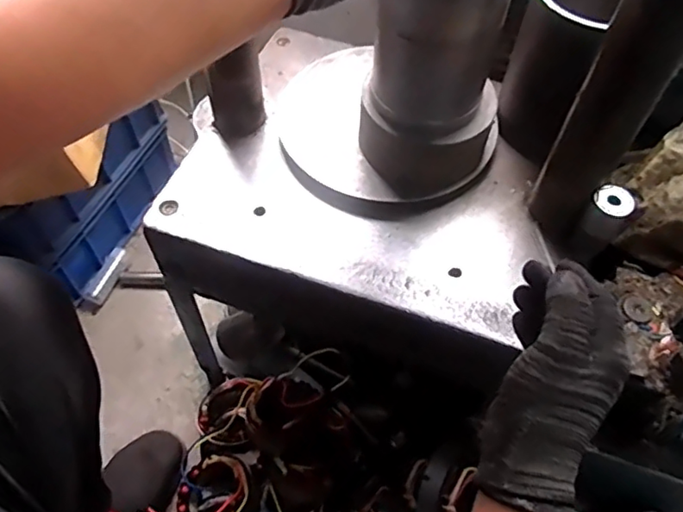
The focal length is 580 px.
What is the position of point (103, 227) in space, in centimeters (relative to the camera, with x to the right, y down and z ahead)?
(-44.5, -5.4, 108.2)

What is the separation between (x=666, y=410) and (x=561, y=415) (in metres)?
0.38

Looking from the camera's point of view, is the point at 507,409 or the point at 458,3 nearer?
the point at 507,409

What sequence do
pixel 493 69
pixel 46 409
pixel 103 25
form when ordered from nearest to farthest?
pixel 103 25, pixel 46 409, pixel 493 69

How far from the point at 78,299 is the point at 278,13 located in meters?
0.81

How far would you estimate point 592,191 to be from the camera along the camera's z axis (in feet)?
1.91

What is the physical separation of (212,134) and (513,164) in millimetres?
368

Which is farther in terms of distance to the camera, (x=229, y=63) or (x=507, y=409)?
(x=229, y=63)

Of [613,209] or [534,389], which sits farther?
[613,209]

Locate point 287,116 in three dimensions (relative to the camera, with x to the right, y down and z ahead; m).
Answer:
(-0.068, -0.177, 0.731)

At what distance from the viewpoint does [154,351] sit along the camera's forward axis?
1.03m

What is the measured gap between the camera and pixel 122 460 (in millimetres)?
892

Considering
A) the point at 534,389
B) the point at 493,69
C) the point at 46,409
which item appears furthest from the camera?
the point at 493,69

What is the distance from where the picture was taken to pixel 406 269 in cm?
60.9

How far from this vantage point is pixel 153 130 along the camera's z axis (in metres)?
1.10

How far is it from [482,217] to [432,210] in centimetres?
5.6

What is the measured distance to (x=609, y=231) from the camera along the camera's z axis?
0.59 metres

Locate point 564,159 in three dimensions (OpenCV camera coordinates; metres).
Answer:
(0.228, -0.099, 0.587)

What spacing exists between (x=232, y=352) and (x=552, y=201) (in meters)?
0.55

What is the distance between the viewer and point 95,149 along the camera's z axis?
2.745ft

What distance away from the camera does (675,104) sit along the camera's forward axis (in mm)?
858

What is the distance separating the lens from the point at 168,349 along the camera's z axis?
3.389ft

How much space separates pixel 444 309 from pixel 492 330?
0.05 m
